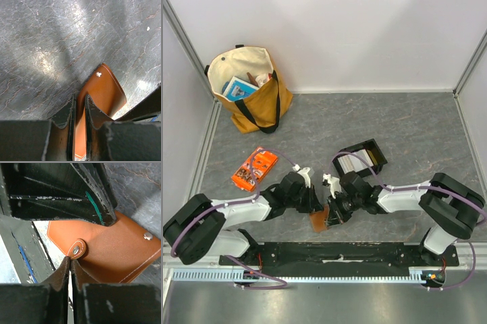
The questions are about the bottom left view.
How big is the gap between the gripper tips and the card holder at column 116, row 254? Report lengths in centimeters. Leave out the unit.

5.4

